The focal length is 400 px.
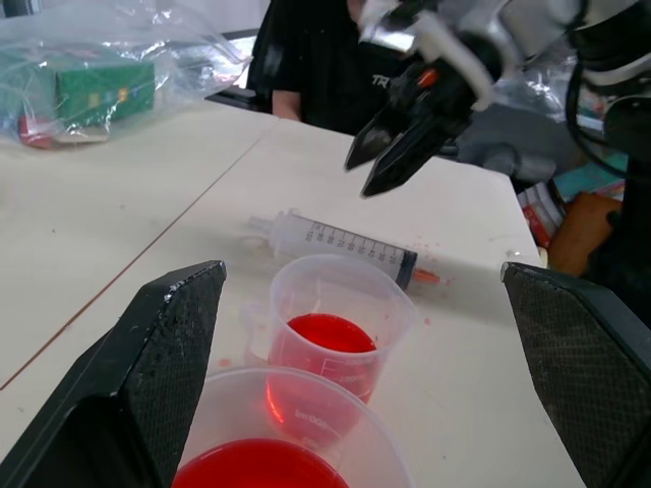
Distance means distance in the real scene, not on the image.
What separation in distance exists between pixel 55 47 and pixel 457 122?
42.7 cm

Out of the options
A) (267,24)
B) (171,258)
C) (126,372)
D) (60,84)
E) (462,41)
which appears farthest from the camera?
(267,24)

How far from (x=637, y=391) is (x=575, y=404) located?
0.42 inches

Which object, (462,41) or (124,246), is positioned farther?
(124,246)

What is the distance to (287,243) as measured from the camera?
1.168 ft

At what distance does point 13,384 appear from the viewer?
0.218m

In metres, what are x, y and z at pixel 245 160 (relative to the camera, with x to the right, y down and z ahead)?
(-0.103, -0.109, 0.507)

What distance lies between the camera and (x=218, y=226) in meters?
0.374

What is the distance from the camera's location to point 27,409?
210mm

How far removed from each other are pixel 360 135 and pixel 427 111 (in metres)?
0.076

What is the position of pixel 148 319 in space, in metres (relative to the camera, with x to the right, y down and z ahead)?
(-0.029, 0.012, 0.065)

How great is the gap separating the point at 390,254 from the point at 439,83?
14.1cm

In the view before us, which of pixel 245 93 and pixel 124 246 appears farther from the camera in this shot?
pixel 245 93

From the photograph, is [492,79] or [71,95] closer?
[492,79]

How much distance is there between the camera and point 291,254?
353 mm

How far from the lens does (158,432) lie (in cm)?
6.3

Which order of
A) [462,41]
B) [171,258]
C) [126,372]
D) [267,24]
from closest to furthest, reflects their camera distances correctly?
[126,372]
[462,41]
[171,258]
[267,24]

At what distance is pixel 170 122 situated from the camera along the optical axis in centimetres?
54.4

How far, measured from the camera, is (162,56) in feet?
1.802

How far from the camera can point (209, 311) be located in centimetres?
8.7

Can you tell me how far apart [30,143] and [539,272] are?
0.503 metres

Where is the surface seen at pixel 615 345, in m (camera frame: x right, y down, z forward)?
(0.046, 0.016, 0.063)

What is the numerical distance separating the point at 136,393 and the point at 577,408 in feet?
0.238
